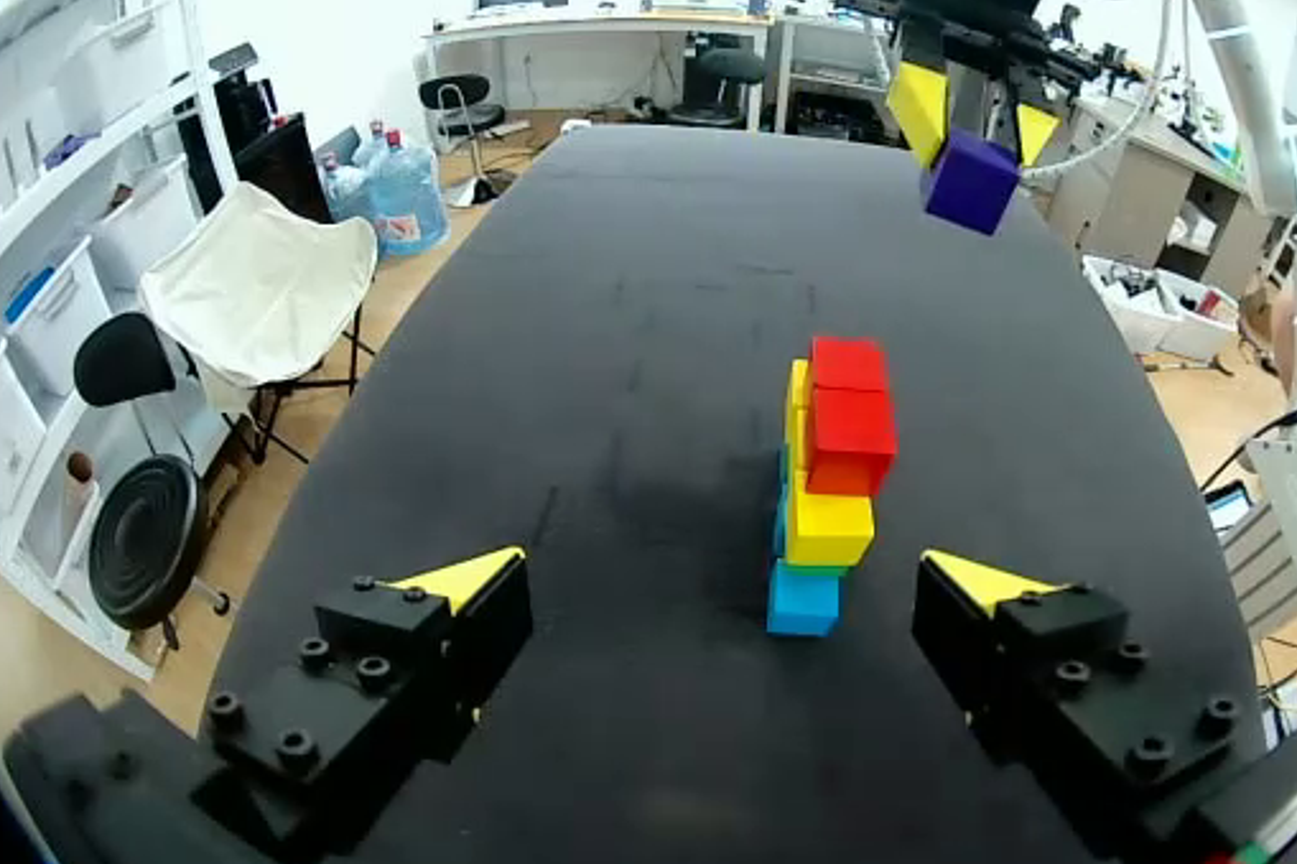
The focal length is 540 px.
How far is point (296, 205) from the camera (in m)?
1.27
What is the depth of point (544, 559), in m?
0.27
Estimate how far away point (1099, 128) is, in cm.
151.8
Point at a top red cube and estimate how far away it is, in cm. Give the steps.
Pixel: (839, 363)
Edges: (810, 362), (884, 366)
Apparent span = √((884 − 810)² + (366 − 362)²) = 74 px
Actual span ≈ 3.2 cm
Distance = focal length × actual span ÷ apparent span = 540 × 3.2 ÷ 74 = 23.4 cm
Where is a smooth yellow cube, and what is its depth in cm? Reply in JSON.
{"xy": [829, 528], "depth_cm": 19.6}
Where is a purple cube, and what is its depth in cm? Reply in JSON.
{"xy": [969, 184], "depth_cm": 17.9}
